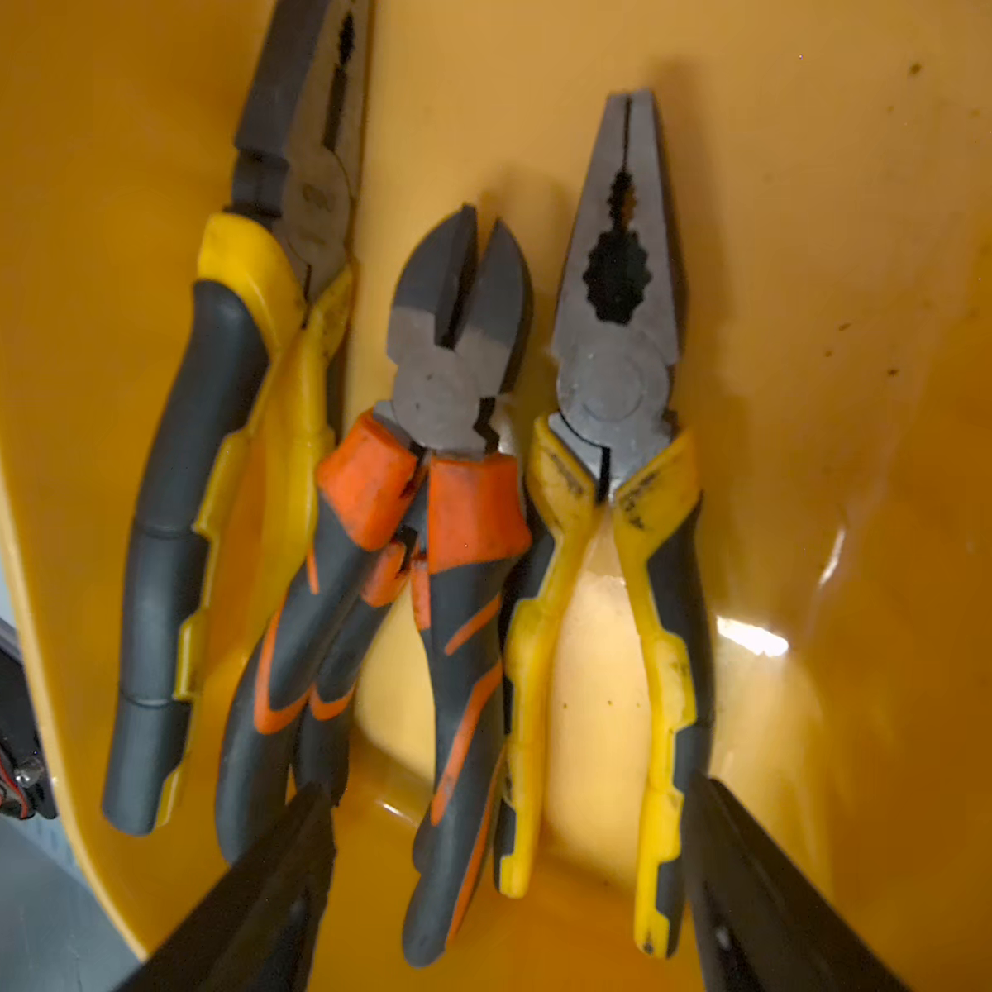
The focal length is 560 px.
Suppose the wrist-camera picture is spun 180 degrees. Of the yellow-and-black pliers near column 275, row 280 or the yellow-handled pliers near column 612, row 452, which ends up closer to the image's bottom?
the yellow-and-black pliers
In a horizontally flipped copy of this photo, is the yellow-and-black pliers near column 275, row 280 to the right or left of the yellow-handled pliers near column 612, row 452?
right
If sunlight bounced off a mirror at the yellow-handled pliers near column 612, row 452 and landed on the yellow-and-black pliers near column 275, row 280, which way in the frame would the reflected light travel, right or left?
left
